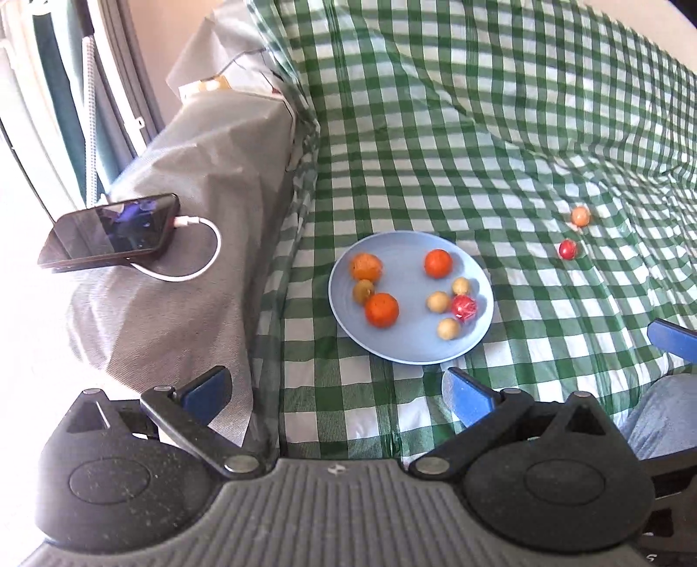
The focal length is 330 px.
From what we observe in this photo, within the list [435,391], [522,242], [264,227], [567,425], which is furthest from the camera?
[522,242]

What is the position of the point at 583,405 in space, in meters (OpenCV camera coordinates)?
(0.075, 0.035, 0.074)

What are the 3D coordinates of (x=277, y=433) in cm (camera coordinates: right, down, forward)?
(-6.1, 14.0, 29.2)

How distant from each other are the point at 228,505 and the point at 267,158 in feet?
1.49

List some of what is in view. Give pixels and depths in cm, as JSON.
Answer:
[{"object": "grey covered armrest", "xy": [183, 227], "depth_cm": 25.7}, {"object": "brownish kiwi", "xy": [363, 291], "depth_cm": 37.3}, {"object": "phone", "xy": [109, 231], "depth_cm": 24.0}, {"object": "light blue plate", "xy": [405, 349], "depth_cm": 34.5}]

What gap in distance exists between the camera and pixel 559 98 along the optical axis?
536 mm

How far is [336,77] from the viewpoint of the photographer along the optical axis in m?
0.57

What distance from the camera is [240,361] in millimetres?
270

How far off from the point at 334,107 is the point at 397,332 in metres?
0.50

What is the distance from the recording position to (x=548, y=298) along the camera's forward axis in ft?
1.26

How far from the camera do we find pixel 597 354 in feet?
1.05

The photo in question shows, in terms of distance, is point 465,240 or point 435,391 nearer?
point 435,391

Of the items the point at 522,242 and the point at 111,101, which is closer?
the point at 522,242

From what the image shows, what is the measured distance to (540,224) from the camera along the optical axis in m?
0.47

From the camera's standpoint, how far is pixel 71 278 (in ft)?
0.70

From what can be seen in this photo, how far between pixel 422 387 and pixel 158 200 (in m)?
0.32

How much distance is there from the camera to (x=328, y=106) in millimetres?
601

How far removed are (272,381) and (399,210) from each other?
1.097 ft
